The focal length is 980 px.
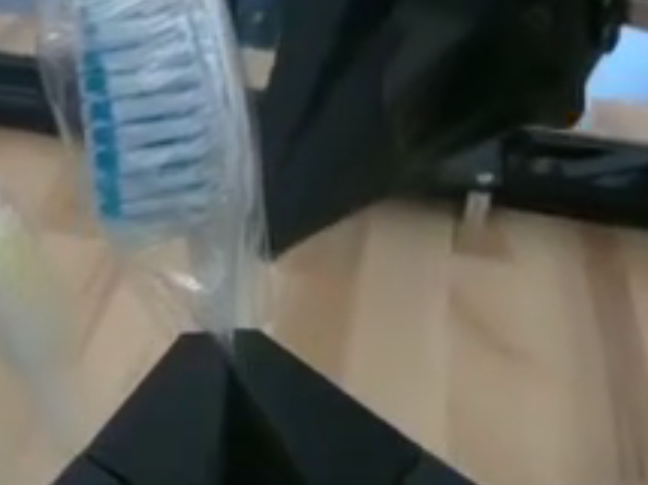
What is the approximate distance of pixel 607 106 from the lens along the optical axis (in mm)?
704

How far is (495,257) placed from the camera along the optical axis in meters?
0.540

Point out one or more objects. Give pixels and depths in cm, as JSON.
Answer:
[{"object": "toothbrush", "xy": [140, 70], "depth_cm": 11.7}]

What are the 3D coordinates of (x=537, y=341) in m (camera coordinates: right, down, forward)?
(0.096, 0.046, 0.481)

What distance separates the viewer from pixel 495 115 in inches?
8.68

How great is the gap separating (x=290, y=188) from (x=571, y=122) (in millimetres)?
67

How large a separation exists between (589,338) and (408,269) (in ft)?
0.298

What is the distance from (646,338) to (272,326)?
6.88 inches

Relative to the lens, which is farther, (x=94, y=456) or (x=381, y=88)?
(x=381, y=88)

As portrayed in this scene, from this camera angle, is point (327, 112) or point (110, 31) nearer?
point (110, 31)

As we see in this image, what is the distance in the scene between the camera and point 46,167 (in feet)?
1.853

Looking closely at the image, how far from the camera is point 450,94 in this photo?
20.8 cm

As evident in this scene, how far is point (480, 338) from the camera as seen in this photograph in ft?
1.559

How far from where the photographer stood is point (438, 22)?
0.204 meters

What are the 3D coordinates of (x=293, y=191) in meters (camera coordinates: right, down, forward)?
(-0.007, -0.011, 0.204)

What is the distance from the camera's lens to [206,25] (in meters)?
0.119

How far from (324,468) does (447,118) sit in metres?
0.146
